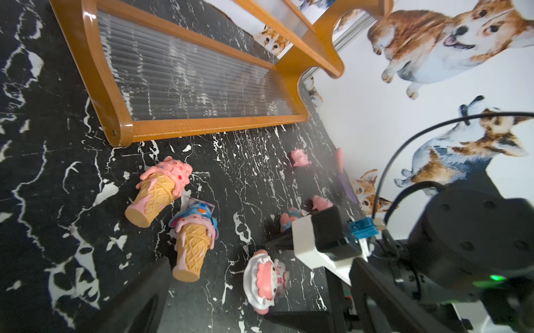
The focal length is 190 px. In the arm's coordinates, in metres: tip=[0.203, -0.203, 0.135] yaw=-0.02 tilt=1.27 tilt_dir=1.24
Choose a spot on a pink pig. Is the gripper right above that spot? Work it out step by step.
Pink pig: at (301, 160)
Spot straight below the gripper: (160, 290)
Gap right in the picture ~ 0.224 m
Gap up in the picture ~ 0.251 m
Picture right, in the arm's axes = (cos(yaw), sin(yaw)) = (cos(-0.02), sin(-0.02)) = (1.000, -0.020)
Picture up, in the arm's axes = (-sin(yaw), cos(yaw)) = (0.020, 1.000)
Move = gap right * picture right + gap up * picture up = 0.224 * (1.000, -0.020) + 0.251 * (0.020, 1.000) = (0.229, 0.247) m
Goal = tip + move = (0.203, -0.203) + (0.229, 0.247) = (0.432, 0.044) m
Length of the move = sqrt(0.229**2 + 0.247**2) = 0.337 m
Lined up (within 0.02 m)? 0.337 >= 0.02, so no
